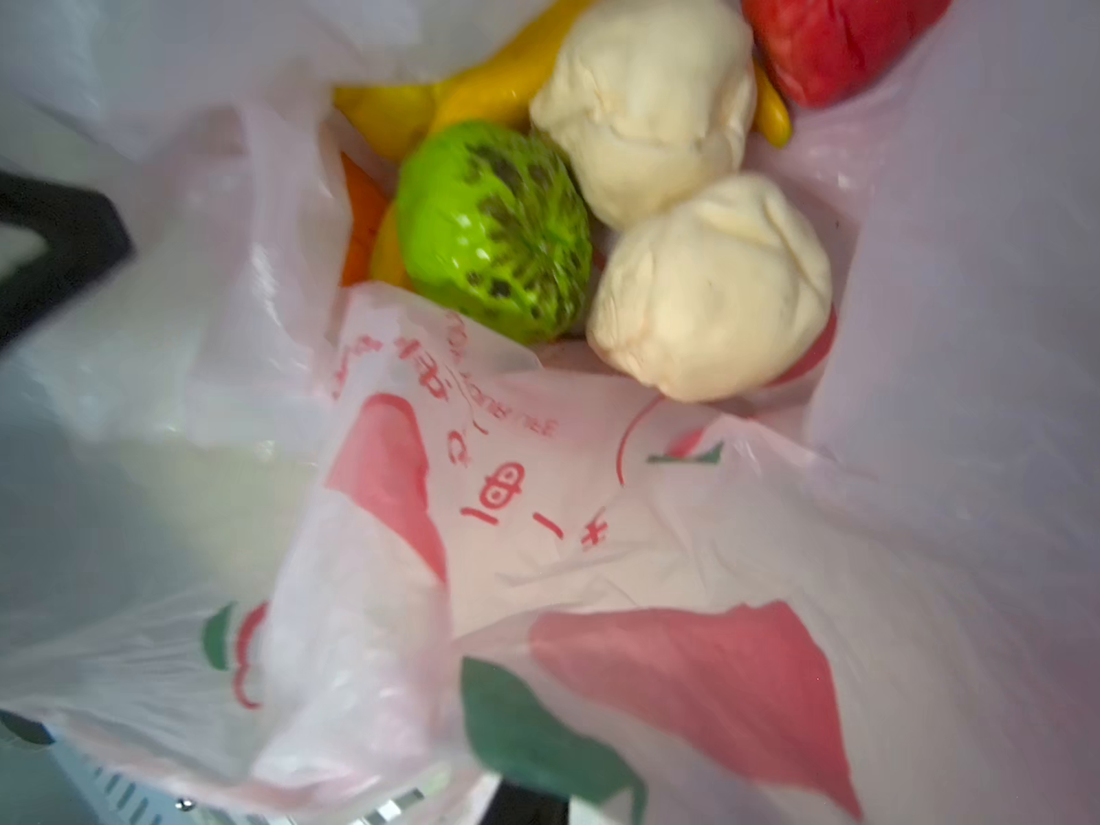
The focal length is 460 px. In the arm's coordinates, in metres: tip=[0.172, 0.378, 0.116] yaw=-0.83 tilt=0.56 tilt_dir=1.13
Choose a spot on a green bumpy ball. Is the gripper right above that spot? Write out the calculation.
Green bumpy ball: pixel (495, 236)
Where the gripper would land: (638, 637)
Error right in the image ≈ -0.044 m
Error up in the image ≈ 0.109 m
Image right, in the arm's axes = (cos(yaw), sin(yaw)) = (cos(-0.83), sin(-0.83)) = (0.675, -0.738)
Image up, in the arm's axes = (-sin(yaw), cos(yaw)) = (0.738, 0.675)
Move = error right × image right + error up × image up = -0.044 × (0.675, -0.738) + 0.109 × (0.738, 0.675) = (0.051, 0.106) m
Goal = tip + move = (0.172, 0.378) + (0.051, 0.106) = (0.223, 0.484) m
Distance to move = √(0.051² + 0.106²) = 0.118 m
Lined up (within 0.02 m)? 0.118 ≥ 0.02, so no
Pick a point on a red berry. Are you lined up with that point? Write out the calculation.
Red berry: pixel (837, 43)
Where the gripper would land: (638, 637)
Error right in the image ≈ 0.060 m
Error up in the image ≈ 0.171 m
Image right, in the arm's axes = (cos(yaw), sin(yaw)) = (cos(-0.83), sin(-0.83)) = (0.675, -0.738)
Image up, in the arm's axes = (-sin(yaw), cos(yaw)) = (0.738, 0.675)
Move = error right × image right + error up × image up = 0.060 × (0.675, -0.738) + 0.171 × (0.738, 0.675) = (0.167, 0.071) m
Goal = tip + move = (0.172, 0.378) + (0.167, 0.071) = (0.339, 0.449) m
Distance to move = √(0.167² + 0.071²) = 0.181 m
Lined up (within 0.02 m)? 0.181 ≥ 0.02, so no
